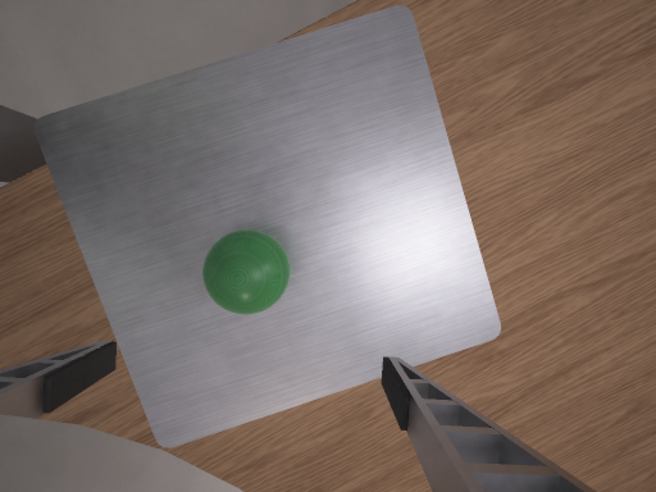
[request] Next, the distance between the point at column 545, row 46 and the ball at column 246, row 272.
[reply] around 35.1 cm
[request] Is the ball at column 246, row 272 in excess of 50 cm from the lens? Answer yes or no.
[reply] no
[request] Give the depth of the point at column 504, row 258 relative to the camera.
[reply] around 31.8 cm
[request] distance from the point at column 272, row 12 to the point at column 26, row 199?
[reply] around 107.0 cm
